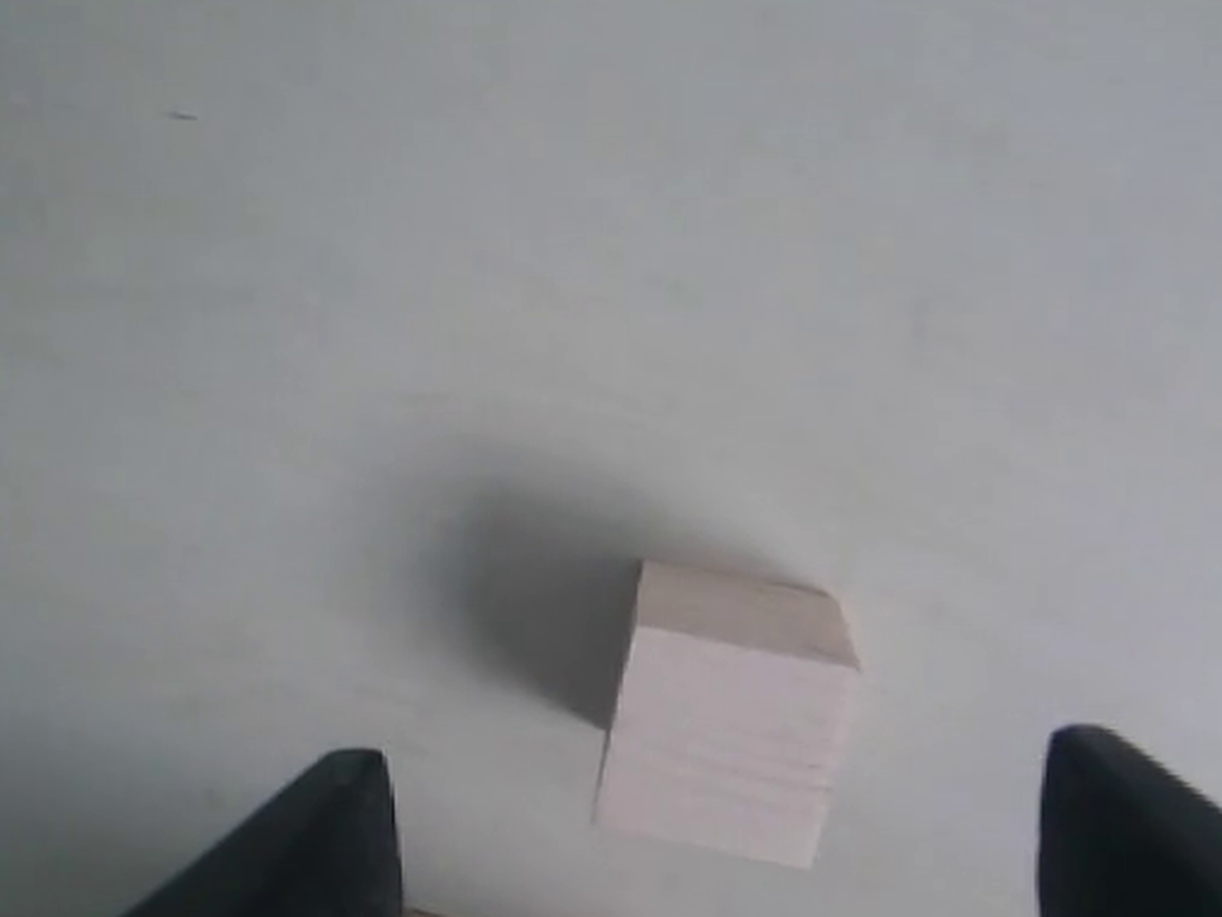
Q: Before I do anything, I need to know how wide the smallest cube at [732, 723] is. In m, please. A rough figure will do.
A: 0.04 metres
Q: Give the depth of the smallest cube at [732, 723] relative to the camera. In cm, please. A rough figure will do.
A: About 21 centimetres from the camera.
